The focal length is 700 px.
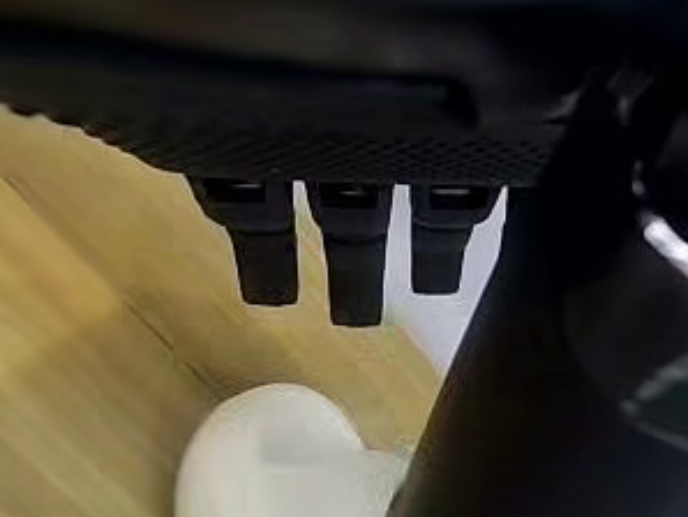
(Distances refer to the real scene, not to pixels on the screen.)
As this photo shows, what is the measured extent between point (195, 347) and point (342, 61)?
234 millimetres

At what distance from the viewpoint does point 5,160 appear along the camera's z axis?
267mm

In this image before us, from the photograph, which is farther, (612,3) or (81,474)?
(81,474)

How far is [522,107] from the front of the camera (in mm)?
61

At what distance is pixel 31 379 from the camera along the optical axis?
0.718 feet

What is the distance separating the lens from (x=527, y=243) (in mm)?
59

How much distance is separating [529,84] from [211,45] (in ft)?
0.083

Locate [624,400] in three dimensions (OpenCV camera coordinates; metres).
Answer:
(0.022, 0.011, 0.051)

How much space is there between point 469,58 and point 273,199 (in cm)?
7.6

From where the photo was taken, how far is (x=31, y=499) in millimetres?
187

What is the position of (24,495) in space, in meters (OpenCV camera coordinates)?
(-0.082, 0.062, 0.186)

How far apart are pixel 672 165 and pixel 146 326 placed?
0.822 feet

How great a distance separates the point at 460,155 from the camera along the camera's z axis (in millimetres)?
75

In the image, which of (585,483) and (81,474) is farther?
(81,474)

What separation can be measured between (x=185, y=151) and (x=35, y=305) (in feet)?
0.614

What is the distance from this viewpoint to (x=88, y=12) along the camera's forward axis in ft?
0.178

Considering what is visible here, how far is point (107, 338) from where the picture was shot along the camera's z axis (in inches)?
10.18

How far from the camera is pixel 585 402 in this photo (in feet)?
0.174

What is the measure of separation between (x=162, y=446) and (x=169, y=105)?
0.198 m

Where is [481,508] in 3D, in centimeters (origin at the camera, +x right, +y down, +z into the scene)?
(1.2, 2.3, 6.1)
